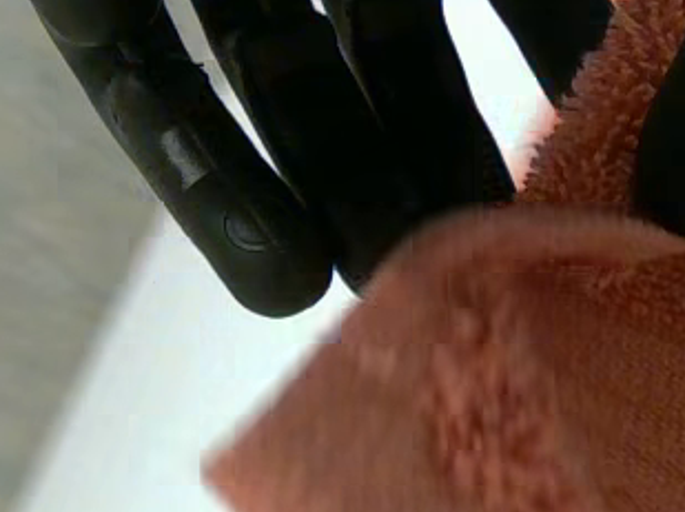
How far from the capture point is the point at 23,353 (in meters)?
0.608

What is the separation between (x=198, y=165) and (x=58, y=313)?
20.56 inches

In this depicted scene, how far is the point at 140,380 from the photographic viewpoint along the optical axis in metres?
0.531

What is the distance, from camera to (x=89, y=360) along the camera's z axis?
2.044ft

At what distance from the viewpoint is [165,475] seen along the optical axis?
453mm

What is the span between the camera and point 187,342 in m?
0.500

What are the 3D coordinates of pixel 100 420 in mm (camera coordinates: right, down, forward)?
(-146, 102, 557)

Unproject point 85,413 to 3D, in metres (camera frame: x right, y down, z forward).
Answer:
(-0.163, 0.102, 0.586)

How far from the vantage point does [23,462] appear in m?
0.618

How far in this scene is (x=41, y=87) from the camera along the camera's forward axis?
588 millimetres

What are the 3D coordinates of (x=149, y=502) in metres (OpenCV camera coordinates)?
(-0.096, 0.125, 0.454)

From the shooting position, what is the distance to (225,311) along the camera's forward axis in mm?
476

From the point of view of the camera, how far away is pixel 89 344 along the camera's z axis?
24.55 inches
